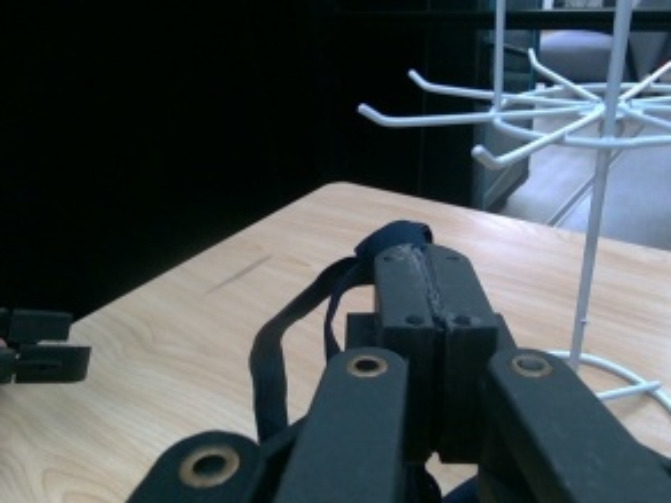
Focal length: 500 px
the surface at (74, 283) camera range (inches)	44.2
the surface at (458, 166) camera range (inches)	60.4
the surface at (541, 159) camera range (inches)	94.8
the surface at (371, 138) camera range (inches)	59.7
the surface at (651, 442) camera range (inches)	11.2
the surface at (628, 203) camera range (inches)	75.8
